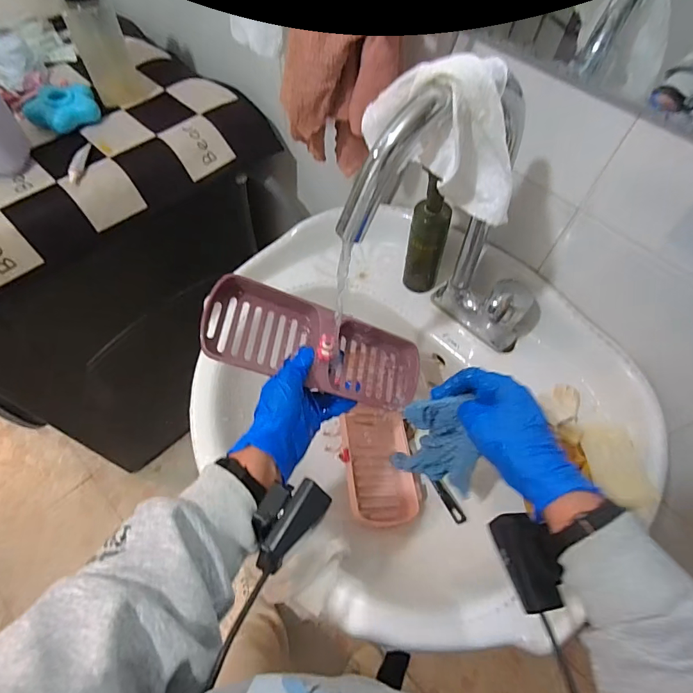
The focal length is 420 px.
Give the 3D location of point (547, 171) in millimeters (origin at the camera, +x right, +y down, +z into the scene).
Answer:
(214, -186, 446)

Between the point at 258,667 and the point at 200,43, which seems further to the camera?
the point at 200,43

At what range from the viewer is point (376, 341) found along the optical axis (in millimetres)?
517

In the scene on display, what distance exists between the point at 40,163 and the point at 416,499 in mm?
713

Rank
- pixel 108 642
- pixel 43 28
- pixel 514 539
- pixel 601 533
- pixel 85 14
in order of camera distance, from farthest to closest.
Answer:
pixel 43 28 > pixel 85 14 > pixel 514 539 > pixel 601 533 > pixel 108 642

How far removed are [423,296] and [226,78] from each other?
578 millimetres

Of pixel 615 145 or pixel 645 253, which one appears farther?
pixel 645 253

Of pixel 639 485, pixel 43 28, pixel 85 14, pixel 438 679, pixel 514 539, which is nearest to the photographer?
pixel 514 539

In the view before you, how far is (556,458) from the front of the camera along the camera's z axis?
12.69 inches

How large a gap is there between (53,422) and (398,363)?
751 millimetres

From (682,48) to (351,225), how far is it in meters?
0.825

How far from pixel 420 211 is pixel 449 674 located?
3.565 ft

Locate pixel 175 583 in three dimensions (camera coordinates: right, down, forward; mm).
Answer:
(-107, 148, 262)

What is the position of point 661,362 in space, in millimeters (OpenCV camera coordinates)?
(404, 20, 538)

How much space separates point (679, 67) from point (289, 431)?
32.10 inches

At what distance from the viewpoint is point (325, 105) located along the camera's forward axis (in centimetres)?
45.4

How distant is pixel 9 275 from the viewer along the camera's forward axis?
56.1 centimetres

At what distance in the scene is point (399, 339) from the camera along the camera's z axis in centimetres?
51.0

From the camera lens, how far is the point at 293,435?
0.387 metres

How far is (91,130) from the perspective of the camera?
2.118ft

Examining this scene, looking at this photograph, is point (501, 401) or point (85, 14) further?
point (85, 14)

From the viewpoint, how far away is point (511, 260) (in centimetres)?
53.8

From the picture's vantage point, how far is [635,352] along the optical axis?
1.846 ft
